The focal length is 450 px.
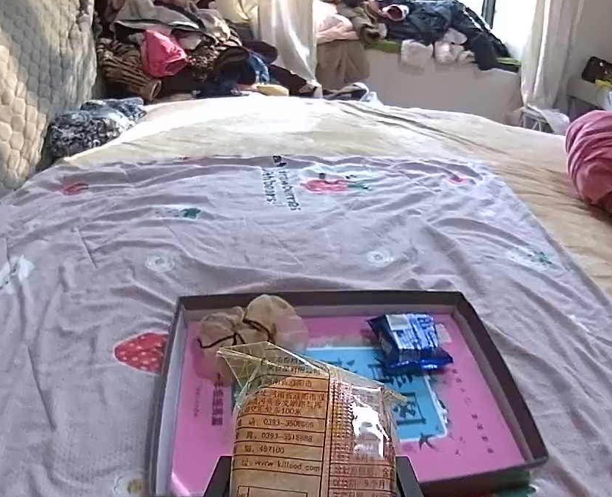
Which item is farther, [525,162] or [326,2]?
[326,2]

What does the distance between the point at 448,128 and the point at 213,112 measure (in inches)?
28.81

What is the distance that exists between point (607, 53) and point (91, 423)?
3613mm

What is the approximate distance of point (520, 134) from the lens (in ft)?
4.84

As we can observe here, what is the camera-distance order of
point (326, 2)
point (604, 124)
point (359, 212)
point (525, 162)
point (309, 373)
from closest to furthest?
1. point (309, 373)
2. point (359, 212)
3. point (604, 124)
4. point (525, 162)
5. point (326, 2)

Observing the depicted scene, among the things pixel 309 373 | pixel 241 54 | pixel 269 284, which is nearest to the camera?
pixel 309 373

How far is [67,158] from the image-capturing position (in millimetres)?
1030

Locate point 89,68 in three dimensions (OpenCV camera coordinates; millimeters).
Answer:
(-741, -668, 1379)

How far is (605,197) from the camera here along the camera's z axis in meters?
0.82

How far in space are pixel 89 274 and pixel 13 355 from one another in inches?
5.96

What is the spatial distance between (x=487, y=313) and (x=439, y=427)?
0.620 ft

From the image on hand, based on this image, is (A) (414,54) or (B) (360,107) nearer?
(B) (360,107)

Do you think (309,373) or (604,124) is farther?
(604,124)

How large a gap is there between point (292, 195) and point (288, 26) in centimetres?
188.3

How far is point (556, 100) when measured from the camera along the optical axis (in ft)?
8.73

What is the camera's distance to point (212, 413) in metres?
0.35

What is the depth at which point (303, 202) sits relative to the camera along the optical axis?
713mm

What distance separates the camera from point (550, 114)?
2.45m

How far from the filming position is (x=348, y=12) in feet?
8.19

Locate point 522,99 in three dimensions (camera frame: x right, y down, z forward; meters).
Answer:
(1.413, -1.075, 2.711)

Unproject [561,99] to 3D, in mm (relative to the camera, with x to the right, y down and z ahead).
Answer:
(1713, -1129, 2681)

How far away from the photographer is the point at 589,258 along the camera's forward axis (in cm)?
65.7

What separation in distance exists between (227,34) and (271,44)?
41.6 centimetres
